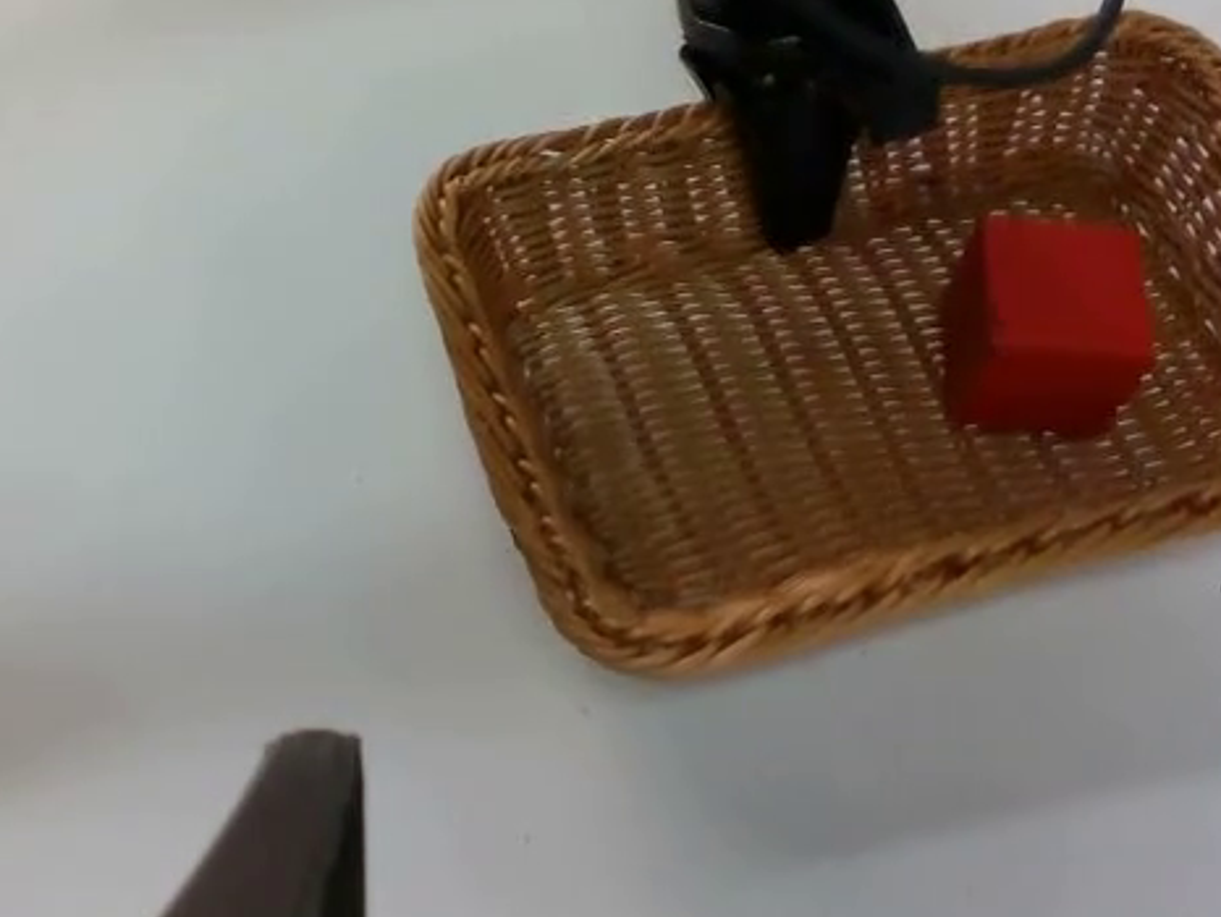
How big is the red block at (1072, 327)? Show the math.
Physical span ≈ 7.0 cm
Endpoints: (941, 320), (1153, 332)
Span in the image = √((1153 − 941)² + (332 − 320)²) = 212 px
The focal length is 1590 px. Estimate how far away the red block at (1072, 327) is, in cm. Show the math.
Depth = focal length × physical span ÷ span in the image = 1590 × 7.0 ÷ 212 = 52.5 cm
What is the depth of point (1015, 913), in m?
0.50
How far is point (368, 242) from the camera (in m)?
0.61
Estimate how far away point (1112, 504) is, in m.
0.51
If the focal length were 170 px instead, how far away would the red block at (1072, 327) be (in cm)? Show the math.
Depth = focal length × physical span ÷ span in the image = 170 × 7.0 ÷ 212 = 5.6 cm
